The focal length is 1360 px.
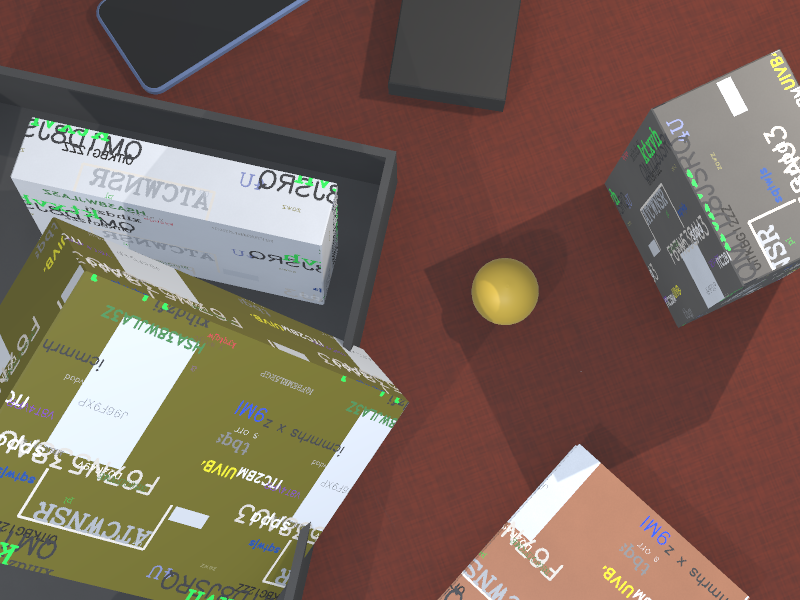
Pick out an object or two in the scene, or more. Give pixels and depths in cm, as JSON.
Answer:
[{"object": "box", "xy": [716, 188], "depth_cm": 66.9}]

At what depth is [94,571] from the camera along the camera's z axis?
2.233ft

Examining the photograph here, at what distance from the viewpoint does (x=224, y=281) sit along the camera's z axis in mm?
814

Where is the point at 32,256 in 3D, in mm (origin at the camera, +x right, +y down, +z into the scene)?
(-174, -21, 643)

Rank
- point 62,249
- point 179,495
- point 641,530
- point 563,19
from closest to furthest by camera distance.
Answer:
point 62,249 → point 179,495 → point 641,530 → point 563,19

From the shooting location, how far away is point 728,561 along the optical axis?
31.57 inches

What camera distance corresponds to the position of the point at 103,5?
2.775 feet

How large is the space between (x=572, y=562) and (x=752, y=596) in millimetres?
111

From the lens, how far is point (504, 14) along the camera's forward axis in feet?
2.71

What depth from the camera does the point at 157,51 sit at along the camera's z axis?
84.1 centimetres

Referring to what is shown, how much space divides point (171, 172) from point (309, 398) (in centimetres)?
15.0

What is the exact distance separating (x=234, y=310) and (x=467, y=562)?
0.749ft

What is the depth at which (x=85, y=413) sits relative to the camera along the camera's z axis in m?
0.63

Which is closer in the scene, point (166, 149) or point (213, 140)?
point (166, 149)

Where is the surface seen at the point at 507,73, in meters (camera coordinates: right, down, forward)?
(0.065, -0.137, 0.821)

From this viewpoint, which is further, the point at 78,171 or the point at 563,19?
the point at 563,19

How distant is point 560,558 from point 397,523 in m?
0.10

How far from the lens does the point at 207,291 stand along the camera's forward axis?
685mm
